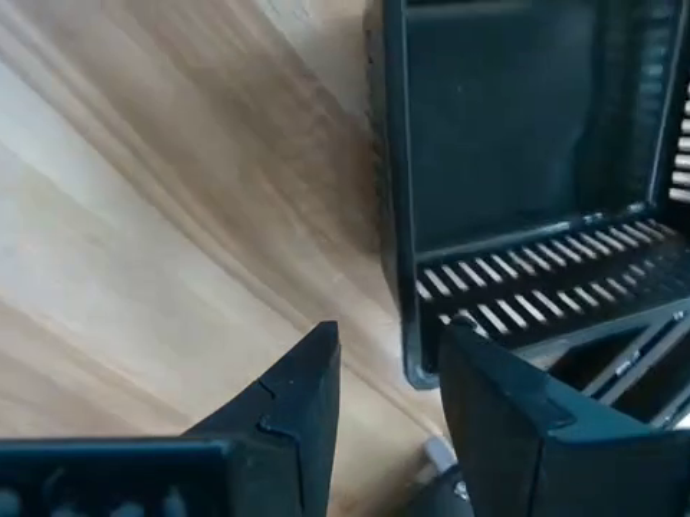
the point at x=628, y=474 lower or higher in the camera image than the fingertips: lower
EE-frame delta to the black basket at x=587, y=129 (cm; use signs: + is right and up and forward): [8.3, 4.0, 9.4]
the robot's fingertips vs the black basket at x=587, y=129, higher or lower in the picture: lower
